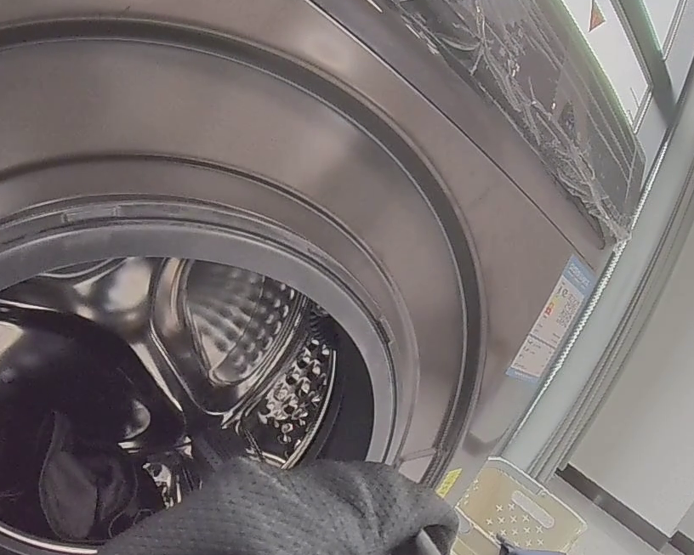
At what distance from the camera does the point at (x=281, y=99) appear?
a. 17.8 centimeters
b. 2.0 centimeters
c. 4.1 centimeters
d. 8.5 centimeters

a

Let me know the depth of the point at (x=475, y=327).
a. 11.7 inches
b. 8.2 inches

a

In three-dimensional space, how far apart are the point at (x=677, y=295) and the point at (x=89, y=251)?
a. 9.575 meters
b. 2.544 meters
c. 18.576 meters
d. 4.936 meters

b

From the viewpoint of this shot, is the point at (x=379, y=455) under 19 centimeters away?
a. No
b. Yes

a

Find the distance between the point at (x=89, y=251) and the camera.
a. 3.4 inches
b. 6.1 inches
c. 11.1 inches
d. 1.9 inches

b

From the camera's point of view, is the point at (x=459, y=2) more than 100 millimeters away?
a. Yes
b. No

a

